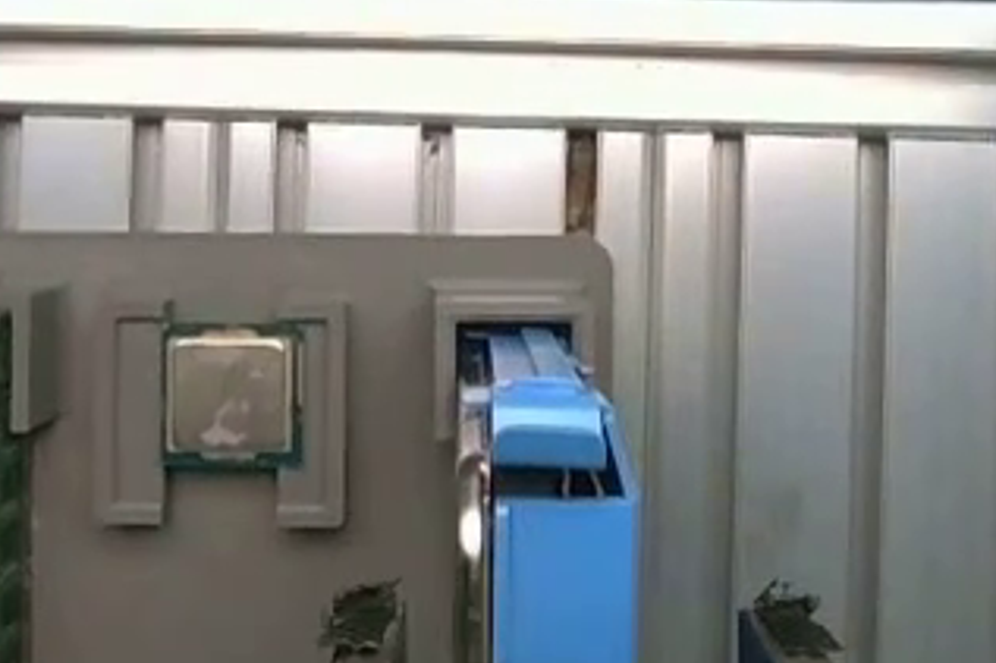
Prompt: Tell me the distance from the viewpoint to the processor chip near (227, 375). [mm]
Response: 320 millimeters.

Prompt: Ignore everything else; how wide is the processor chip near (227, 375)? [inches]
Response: 1.3 inches.

